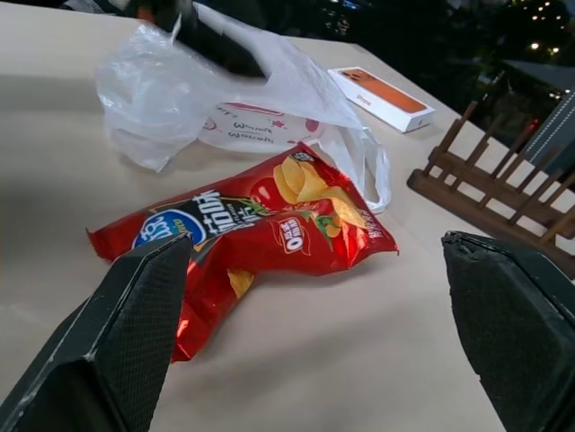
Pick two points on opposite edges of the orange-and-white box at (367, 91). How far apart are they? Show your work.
Actual size ~ 18.6 cm
Opposite edges: (329, 70), (426, 124)
Size in pixels = sqrt((426 - 329)**2 + (124 - 70)**2) = 111 px
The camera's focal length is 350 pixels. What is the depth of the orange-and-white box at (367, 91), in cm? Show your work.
Distance = focal length * actual size / size in pixels = 350 * 18.6 / 111 = 58.6 cm
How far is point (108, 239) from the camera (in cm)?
24.0
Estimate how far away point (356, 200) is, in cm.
28.2
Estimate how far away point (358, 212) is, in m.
0.264
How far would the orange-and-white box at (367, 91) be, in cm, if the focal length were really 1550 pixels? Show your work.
Distance = focal length * actual size / size in pixels = 1550 * 18.6 / 111 = 259.7 cm
